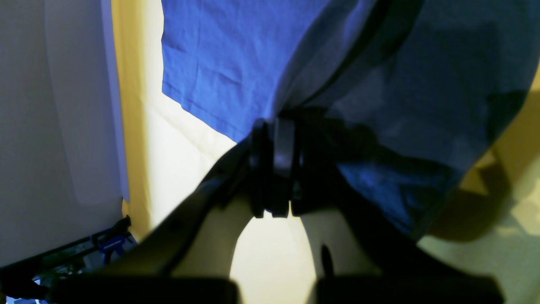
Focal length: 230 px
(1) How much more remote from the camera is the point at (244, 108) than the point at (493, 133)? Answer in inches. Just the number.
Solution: 5.2
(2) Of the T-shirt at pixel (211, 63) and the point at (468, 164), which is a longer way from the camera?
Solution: T-shirt at pixel (211, 63)
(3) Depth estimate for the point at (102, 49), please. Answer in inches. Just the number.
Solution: 19.7
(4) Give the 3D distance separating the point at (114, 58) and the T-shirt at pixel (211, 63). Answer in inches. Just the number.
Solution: 15.9
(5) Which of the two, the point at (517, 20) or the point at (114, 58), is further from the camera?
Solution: point at (114, 58)
